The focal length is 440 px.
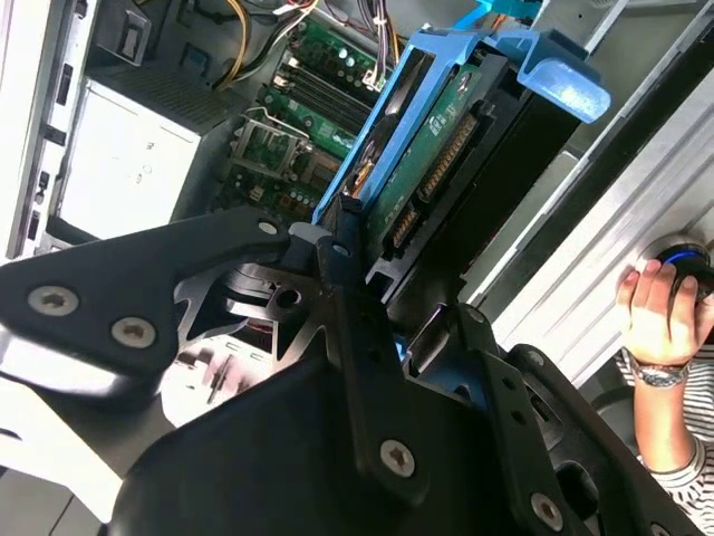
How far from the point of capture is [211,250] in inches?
3.65

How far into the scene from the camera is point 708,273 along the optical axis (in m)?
0.464

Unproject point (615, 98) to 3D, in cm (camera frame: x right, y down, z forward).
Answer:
(19.8, -12.7, 33.3)

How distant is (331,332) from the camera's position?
0.086 m

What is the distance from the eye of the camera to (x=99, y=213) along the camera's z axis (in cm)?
33.2

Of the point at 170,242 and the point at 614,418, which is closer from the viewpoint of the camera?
the point at 170,242

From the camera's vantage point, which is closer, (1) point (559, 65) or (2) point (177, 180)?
(1) point (559, 65)

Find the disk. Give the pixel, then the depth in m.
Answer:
(430,144), 0.130 m

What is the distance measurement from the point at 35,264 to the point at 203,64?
40.9cm

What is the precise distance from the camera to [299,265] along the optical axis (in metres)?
0.116

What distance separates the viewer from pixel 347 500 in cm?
6.2

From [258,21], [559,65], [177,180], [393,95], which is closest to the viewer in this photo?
[559,65]

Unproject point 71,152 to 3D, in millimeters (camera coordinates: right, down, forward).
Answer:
(-199, -80, 309)

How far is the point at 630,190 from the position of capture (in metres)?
0.476

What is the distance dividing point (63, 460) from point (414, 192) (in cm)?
9.9

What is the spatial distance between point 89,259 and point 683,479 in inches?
32.92

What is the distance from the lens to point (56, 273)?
7.0 centimetres

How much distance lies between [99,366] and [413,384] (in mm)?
54
